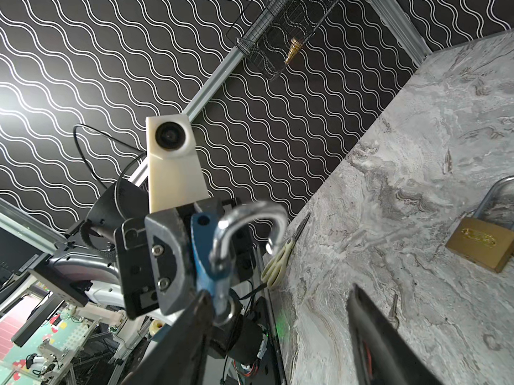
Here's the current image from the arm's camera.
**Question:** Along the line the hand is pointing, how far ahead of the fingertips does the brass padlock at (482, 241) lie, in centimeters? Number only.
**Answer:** 13.7

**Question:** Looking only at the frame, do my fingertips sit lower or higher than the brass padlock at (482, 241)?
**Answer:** Lower

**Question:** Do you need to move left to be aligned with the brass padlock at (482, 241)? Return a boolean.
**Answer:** False

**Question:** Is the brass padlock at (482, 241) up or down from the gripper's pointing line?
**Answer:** down

